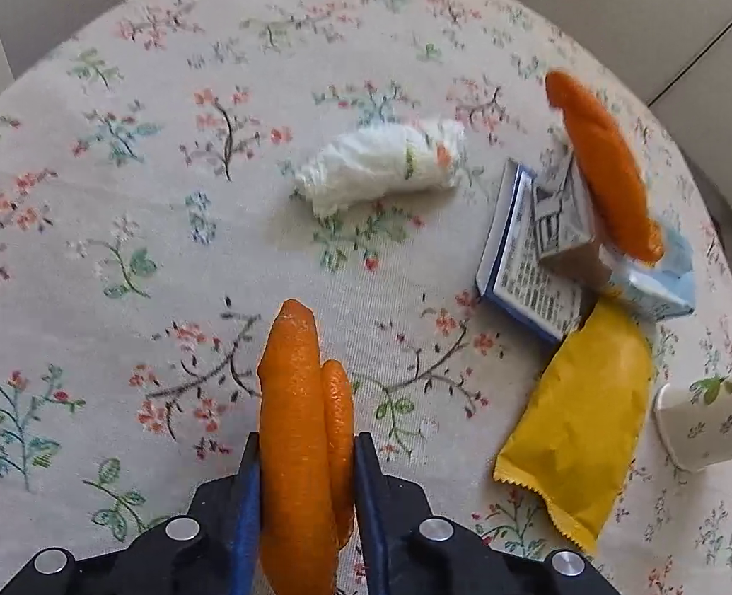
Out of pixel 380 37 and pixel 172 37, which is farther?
pixel 380 37

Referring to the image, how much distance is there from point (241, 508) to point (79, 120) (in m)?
0.185

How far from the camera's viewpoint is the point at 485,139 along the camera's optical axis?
0.235 metres

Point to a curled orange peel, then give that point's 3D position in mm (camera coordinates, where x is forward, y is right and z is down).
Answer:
[295, 445], at (96, -16, 34)

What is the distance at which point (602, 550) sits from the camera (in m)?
0.166

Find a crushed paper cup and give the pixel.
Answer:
(723,420)

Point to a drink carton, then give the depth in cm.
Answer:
(660,282), 20.4 cm

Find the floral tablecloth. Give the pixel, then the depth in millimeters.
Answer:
(30,303), 128 millimeters

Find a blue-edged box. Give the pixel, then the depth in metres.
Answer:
(522, 268), 0.188 metres

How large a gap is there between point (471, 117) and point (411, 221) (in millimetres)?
93

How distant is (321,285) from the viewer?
0.168 meters

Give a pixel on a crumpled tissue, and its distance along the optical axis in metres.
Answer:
(384,165), 0.170 metres

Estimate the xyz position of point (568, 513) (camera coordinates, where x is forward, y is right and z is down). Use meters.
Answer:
(0.162, 0.094, 0.092)

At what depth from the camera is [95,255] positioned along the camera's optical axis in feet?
0.467

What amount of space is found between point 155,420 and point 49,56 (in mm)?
214

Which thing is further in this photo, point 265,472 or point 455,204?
point 455,204

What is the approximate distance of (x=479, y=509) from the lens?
6.09 inches

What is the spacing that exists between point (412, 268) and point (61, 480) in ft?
0.527

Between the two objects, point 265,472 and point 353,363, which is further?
point 353,363

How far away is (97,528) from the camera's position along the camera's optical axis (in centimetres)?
11.0

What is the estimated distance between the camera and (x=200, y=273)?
0.154 m

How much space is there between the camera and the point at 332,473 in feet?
0.338

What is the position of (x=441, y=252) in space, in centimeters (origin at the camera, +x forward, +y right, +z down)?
(19.5, 3.4, -2.1)
